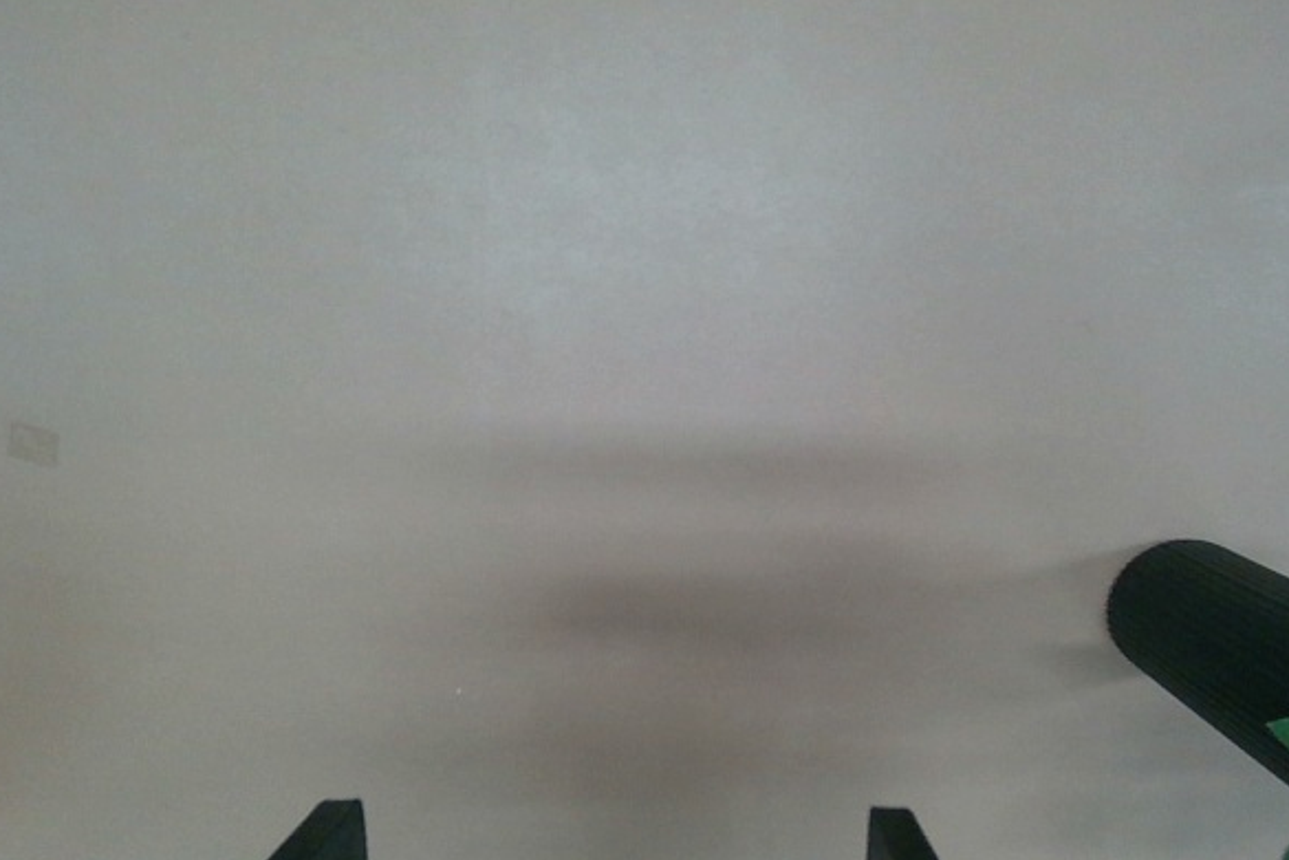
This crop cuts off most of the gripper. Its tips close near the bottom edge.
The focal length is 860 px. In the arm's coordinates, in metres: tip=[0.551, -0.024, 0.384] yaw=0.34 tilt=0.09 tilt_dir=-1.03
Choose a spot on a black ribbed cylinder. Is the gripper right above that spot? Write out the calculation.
Black ribbed cylinder: at (1246, 642)
Going straight down, the gripper lands at: (647, 482)
Offset right in the picture ≈ 0.315 m
Offset up in the picture ≈ -0.069 m
Picture right, in the arm's axes = (cos(yaw), sin(yaw)) = (cos(0.34), sin(0.34)) = (0.943, 0.333)
Picture up, in the arm's axes = (-sin(yaw), cos(yaw)) = (-0.333, 0.943)
Move = offset right × picture right + offset up × picture up = 0.315 × (0.943, 0.333) + (-0.069) × (-0.333, 0.943) = (0.320, 0.040) m
New position = tip + move = (0.551, -0.024) + (0.320, 0.040) = (0.871, 0.016) m
Distance to move = √(0.320² + 0.040²) = 0.322 m
Lined up (within 0.02 m)? 0.322 ≥ 0.02, so no
